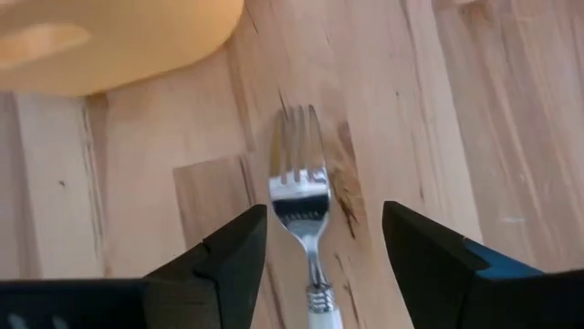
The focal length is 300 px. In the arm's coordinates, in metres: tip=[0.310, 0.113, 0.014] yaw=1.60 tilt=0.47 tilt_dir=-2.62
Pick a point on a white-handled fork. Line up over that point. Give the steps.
White-handled fork: pixel (301, 196)
Where the gripper would land: (328, 214)
Offset right in the image ≈ -0.010 m
Offset up in the image ≈ 0.007 m
Image right, in the arm's axes = (cos(yaw), sin(yaw)) = (cos(1.60), sin(1.60)) = (-0.029, 1.000)
Image up, in the arm's axes = (-sin(yaw), cos(yaw)) = (-1.000, -0.029)
Move = offset right · image right + offset up · image up = -0.010 · (-0.029, 1.000) + 0.007 · (-1.000, -0.029) = (-0.007, -0.010) m
Goal = tip + move = (0.310, 0.113) + (-0.007, -0.010) = (0.303, 0.103) m
Distance to move = √((-0.007)² + (-0.010)²) = 0.012 m
Lined up to begin with (within 0.02 m)? 0.012 < 0.02, so yes
